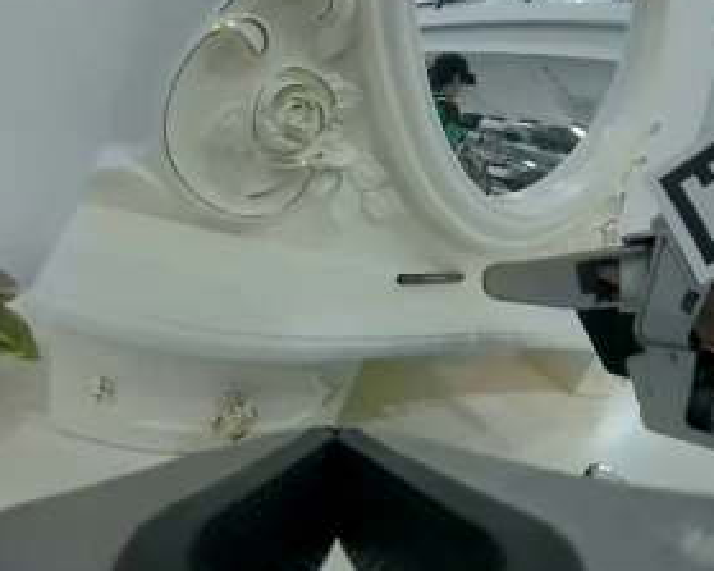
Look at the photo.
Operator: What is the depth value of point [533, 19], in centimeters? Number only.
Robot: 312.1
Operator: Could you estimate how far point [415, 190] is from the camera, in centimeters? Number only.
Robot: 33.4
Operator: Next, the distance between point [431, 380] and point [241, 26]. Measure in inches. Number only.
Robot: 13.9
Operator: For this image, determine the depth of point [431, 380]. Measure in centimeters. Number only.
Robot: 39.0
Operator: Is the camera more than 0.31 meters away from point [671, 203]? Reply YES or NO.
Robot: NO
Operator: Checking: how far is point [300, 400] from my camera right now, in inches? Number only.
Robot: 8.6
